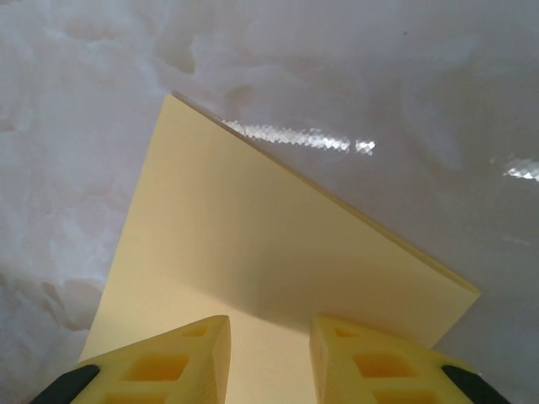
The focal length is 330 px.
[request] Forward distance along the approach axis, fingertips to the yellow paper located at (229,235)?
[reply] 15 millimeters
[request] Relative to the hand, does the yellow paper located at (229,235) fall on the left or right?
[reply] left
